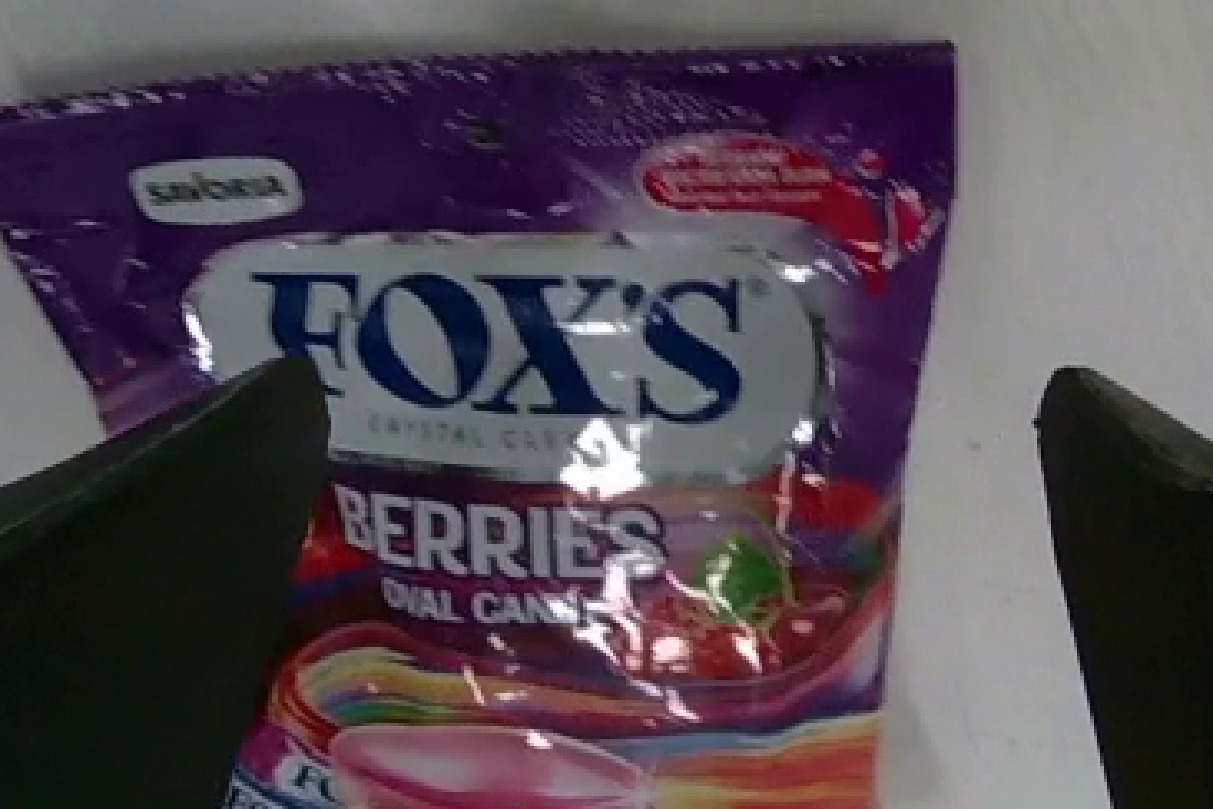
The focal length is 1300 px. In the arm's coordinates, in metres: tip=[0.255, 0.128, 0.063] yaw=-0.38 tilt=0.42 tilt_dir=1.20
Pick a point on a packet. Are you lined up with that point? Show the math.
Packet: pixel (604, 300)
Spot straight below the gripper: (688, 274)
Error right in the picture: about -0.012 m
Error up in the picture: about -0.004 m
Picture right, in the arm's axes = (cos(yaw), sin(yaw)) = (cos(-0.38), sin(-0.38)) = (0.929, -0.371)
Picture up, in the arm's axes = (-sin(yaw), cos(yaw)) = (0.371, 0.929)
Move = error right * picture right + error up * picture up = -0.012 * (0.929, -0.371) + (-0.004) * (0.371, 0.929) = (-0.013, 0.001) m
Goal = tip + move = (0.255, 0.128) + (-0.013, 0.001) = (0.242, 0.129) m
Length of the move = sqrt((-0.013)^2 + 0.001^2) = 0.013 m
Lined up (within 0.02 m)? 0.013 < 0.02, so yes
